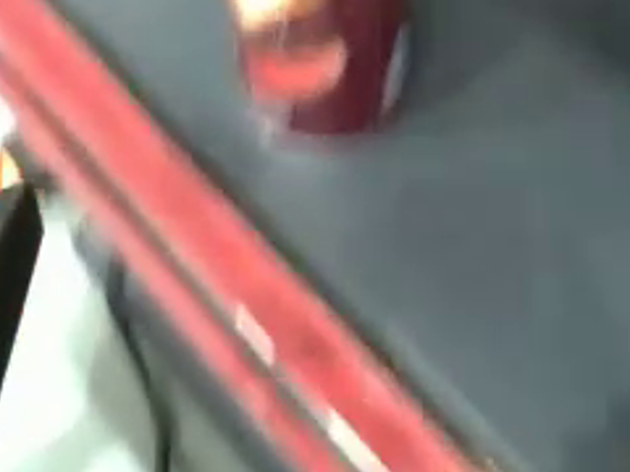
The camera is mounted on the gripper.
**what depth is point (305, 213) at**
About 12.9in

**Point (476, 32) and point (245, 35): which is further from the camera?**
Point (476, 32)

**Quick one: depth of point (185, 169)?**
About 13.3in

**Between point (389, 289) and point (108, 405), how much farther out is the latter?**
About 37.3in

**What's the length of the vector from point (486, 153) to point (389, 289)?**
About 2.7in

